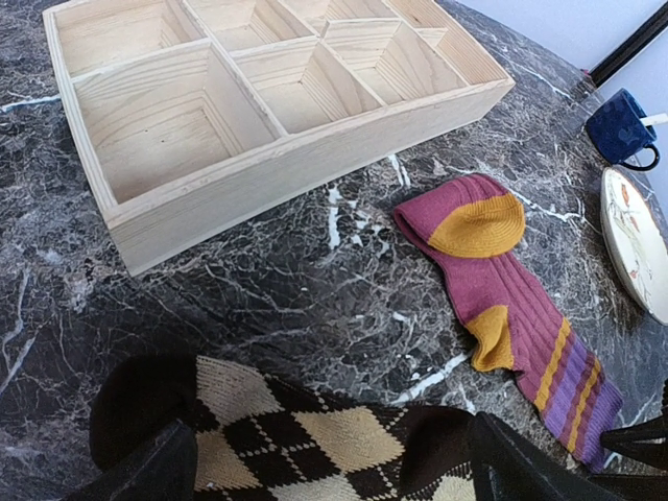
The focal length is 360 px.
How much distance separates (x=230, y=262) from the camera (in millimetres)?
170

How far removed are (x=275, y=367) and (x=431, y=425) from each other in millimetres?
84

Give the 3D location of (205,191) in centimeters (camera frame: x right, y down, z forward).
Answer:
(-4.5, -2.2, 12.7)

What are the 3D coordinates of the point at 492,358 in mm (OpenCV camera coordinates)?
(96, 62, 186)

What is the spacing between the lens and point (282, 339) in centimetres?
16.5

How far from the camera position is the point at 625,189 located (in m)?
0.35

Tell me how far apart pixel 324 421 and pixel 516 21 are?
68.2cm

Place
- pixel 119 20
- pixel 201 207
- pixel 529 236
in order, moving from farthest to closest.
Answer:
pixel 529 236 → pixel 119 20 → pixel 201 207

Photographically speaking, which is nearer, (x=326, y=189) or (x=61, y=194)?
(x=61, y=194)

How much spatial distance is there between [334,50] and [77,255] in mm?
186

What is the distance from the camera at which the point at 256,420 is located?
142mm

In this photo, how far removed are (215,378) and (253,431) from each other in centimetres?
2.9

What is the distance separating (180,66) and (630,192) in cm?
52.0

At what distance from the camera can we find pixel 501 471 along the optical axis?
2.73 inches

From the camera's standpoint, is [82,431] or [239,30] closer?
[82,431]

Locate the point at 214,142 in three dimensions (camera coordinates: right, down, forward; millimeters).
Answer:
(-63, -62, 190)

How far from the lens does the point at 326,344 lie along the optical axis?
0.560ft

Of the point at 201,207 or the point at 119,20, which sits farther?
the point at 119,20

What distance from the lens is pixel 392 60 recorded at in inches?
9.82

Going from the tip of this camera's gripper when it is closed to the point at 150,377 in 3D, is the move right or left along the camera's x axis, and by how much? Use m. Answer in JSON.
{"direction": "left", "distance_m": 0.070}

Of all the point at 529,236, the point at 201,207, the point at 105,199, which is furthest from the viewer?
the point at 529,236

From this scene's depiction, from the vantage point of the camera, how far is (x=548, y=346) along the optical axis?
0.21 meters

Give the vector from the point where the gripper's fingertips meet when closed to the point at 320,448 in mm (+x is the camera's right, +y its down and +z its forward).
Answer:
(-4, 37, 55)

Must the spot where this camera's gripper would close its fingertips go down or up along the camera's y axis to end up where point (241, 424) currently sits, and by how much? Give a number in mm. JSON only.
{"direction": "down", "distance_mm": 21}

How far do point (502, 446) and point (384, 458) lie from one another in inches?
3.87

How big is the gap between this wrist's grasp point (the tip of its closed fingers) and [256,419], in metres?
0.06

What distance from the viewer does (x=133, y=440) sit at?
0.356 ft
